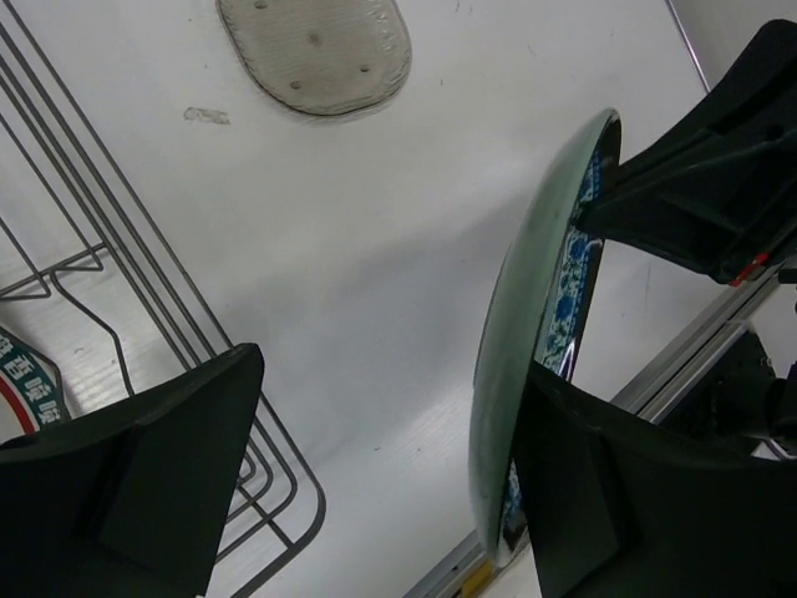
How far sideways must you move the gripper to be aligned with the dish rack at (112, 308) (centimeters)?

18.0 cm left

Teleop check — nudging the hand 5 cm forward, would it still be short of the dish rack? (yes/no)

yes

